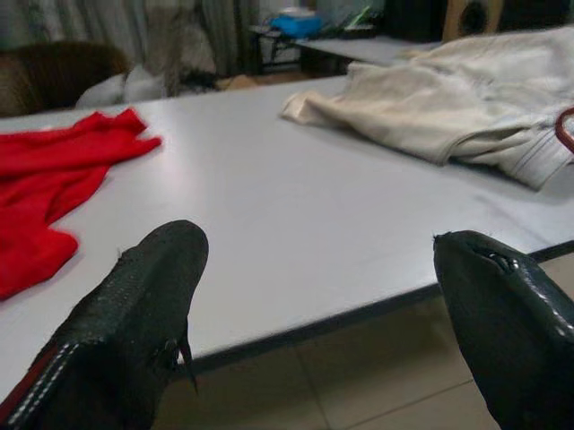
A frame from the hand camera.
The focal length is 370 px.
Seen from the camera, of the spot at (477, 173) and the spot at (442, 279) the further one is the spot at (477, 173).
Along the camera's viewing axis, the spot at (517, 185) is fifteen inches out.
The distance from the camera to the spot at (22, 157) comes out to seventeen inches.
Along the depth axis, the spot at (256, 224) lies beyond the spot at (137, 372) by eleven inches.
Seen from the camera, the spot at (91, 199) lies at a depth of sixteen inches.
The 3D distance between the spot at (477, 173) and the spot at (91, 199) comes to sixteen inches.
